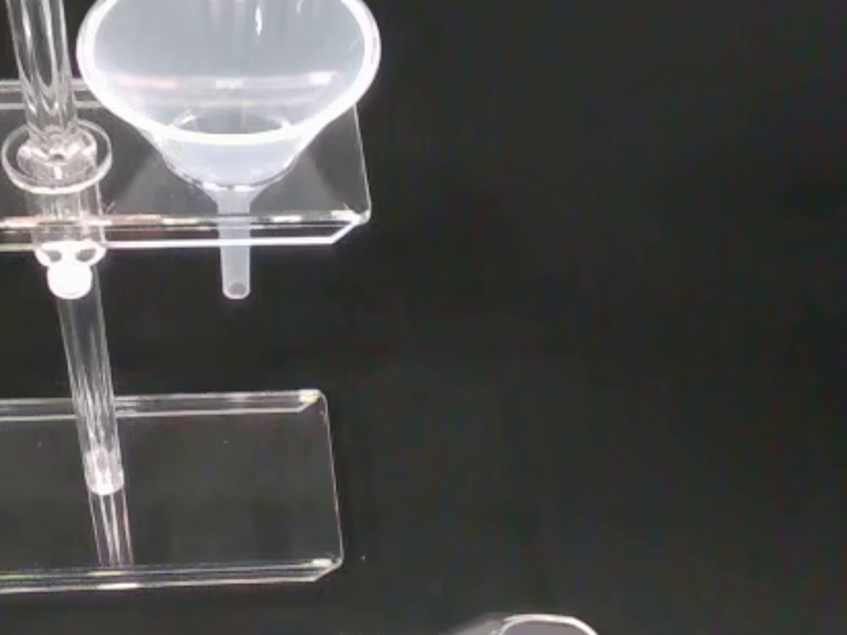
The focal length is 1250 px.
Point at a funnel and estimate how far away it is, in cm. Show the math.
Pixel: (229, 54)
Edge pixels: (162, 153), (370, 15)
Apparent size = sqrt((370 - 162)^2 + (153 - 15)^2) = 250 px
True size: about 7.5 cm
Depth = focal length * true size / apparent size = 1250 * 7.5 / 250 = 37.5 cm
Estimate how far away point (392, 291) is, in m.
0.626
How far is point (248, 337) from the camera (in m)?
0.604
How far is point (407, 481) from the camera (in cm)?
54.7
